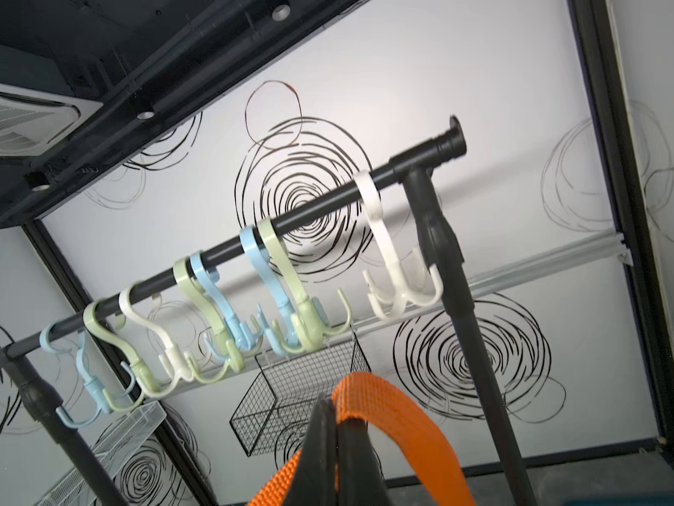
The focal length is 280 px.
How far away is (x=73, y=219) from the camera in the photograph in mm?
713

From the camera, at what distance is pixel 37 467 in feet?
2.00

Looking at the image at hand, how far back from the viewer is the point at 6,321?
2.093 ft

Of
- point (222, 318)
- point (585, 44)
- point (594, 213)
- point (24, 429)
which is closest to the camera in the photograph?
point (222, 318)

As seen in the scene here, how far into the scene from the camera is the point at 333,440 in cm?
7.6

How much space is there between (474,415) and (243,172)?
2.444 feet

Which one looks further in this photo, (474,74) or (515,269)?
(515,269)

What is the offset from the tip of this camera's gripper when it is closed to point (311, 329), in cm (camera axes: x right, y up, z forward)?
(-2.6, -2.0, 18.3)

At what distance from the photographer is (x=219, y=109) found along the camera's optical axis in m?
0.57

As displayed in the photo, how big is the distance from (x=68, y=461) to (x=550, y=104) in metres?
1.22

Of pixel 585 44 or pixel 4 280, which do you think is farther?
pixel 4 280

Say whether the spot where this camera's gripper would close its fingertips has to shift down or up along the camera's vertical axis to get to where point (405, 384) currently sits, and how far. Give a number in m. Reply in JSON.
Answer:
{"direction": "down", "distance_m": 0.249}

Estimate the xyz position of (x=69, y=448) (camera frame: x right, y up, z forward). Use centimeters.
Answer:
(-38.6, -26.2, 40.5)

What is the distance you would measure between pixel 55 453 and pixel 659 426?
130.5 cm

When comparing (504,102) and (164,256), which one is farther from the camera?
(164,256)

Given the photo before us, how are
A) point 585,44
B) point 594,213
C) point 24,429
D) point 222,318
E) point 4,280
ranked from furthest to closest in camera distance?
1. point 4,280
2. point 24,429
3. point 594,213
4. point 585,44
5. point 222,318

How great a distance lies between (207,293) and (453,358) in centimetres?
56.1

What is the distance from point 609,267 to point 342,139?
0.55m

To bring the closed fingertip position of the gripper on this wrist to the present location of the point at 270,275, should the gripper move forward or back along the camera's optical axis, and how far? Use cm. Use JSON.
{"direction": "forward", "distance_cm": 19.4}

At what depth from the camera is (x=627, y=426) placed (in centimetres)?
59.8

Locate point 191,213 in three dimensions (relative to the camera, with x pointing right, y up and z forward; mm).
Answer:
(-336, 85, 650)

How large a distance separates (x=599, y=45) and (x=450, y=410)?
27.85 inches

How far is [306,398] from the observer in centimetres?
74.5

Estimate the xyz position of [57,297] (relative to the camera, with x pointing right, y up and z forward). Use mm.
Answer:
(-732, -109, 736)

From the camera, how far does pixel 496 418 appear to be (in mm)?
290

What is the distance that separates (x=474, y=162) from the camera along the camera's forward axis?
519mm

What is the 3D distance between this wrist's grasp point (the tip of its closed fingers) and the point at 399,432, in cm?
2.3
